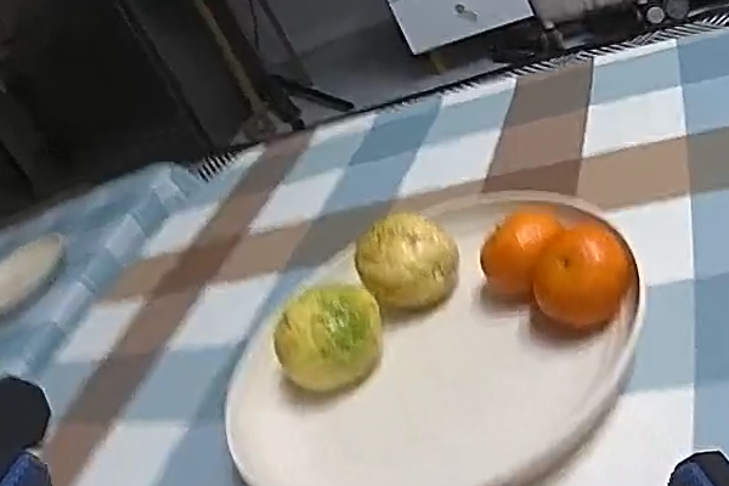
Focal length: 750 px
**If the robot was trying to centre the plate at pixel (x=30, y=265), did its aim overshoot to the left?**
No

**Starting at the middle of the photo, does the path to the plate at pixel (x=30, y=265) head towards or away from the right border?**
Away from

